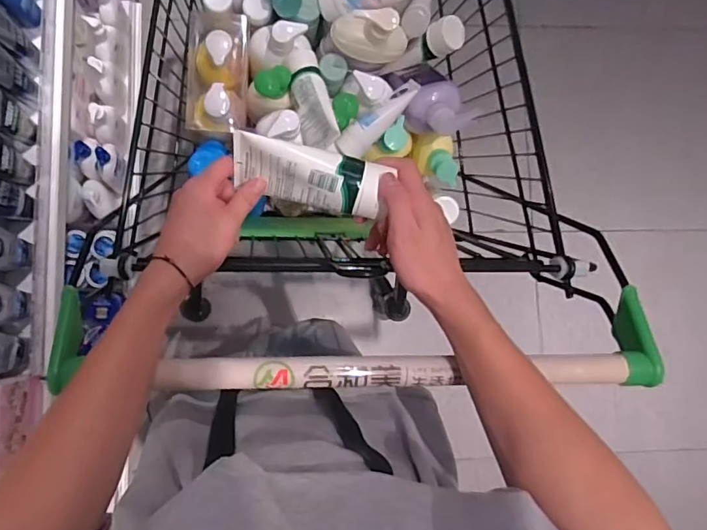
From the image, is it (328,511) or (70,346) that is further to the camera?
(70,346)

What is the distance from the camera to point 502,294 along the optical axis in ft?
4.51

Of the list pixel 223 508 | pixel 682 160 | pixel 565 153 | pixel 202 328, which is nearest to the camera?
pixel 223 508

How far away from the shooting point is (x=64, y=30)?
893 mm

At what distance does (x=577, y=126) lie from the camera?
1602 millimetres

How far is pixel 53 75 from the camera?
858mm

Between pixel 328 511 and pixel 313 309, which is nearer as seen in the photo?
pixel 328 511

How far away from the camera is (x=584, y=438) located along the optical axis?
1.205ft

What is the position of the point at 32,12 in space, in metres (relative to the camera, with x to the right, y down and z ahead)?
(-0.537, -0.423, 0.811)

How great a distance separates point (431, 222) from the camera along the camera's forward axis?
0.44 meters

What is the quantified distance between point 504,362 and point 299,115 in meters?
0.47

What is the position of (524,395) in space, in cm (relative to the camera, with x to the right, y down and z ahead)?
(12.2, 9.5, 39.0)

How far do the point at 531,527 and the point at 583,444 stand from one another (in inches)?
3.55

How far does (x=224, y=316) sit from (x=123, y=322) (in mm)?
898

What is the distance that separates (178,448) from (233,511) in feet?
0.59

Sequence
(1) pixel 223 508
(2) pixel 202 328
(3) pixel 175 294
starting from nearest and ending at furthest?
(1) pixel 223 508 → (3) pixel 175 294 → (2) pixel 202 328

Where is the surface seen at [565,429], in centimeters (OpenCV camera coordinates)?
(14.4, 11.3, 37.2)

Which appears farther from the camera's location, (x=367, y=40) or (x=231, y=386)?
(x=367, y=40)

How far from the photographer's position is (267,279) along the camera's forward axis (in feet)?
4.34

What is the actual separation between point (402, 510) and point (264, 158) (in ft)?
0.96

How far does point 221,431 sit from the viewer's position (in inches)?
17.80

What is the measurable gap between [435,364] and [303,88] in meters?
0.44

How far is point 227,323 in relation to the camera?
1259 mm
